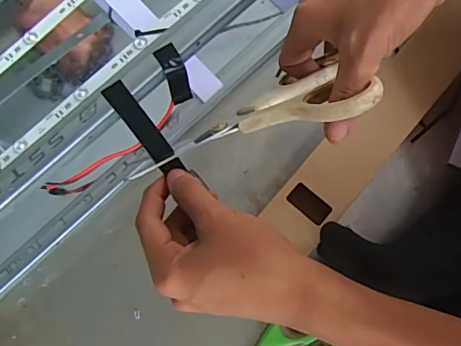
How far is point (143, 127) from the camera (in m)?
0.307
